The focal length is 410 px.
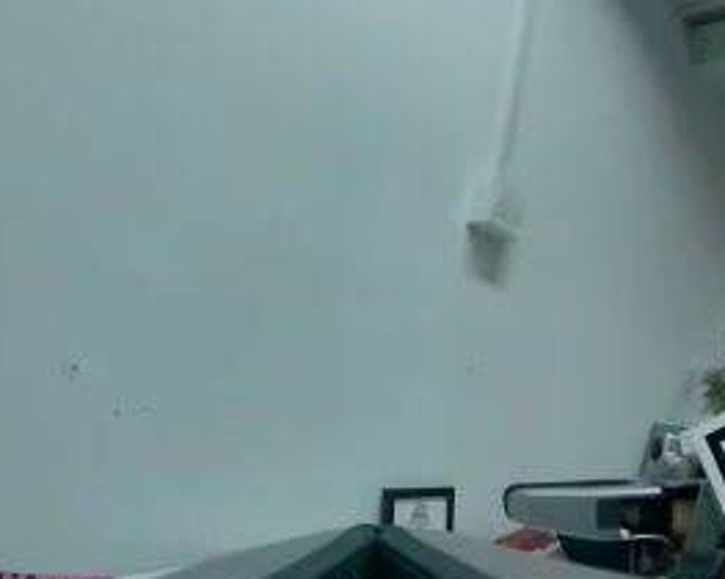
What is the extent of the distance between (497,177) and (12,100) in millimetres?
638

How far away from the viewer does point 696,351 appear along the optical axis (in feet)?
4.529

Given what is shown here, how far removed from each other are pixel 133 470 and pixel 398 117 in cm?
57.6

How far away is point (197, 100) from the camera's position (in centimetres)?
44.1

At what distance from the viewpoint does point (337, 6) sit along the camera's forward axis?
52.6 cm

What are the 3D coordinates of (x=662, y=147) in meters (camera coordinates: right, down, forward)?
(0.919, -0.454, 1.104)

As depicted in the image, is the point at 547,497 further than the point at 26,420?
No

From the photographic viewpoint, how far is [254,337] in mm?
489

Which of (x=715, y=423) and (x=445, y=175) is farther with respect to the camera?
(x=445, y=175)

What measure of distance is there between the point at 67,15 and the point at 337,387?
55.4 cm

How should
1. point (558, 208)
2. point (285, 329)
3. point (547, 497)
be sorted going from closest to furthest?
point (547, 497) < point (285, 329) < point (558, 208)

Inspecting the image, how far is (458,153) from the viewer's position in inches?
25.48

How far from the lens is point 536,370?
778 millimetres

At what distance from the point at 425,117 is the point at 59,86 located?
48.1cm

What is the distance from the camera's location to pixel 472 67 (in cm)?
66.0

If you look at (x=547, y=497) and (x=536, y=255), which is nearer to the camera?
(x=547, y=497)

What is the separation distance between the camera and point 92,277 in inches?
15.43

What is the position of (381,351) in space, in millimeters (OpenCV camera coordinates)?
(27, 88, 583)

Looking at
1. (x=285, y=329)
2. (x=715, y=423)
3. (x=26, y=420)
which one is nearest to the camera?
(x=715, y=423)

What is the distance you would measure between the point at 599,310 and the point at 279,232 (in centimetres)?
78.1

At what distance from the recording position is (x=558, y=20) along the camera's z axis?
0.795m

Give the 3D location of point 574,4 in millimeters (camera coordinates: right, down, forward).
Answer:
(495, -683, 833)

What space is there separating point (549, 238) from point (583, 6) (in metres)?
0.618
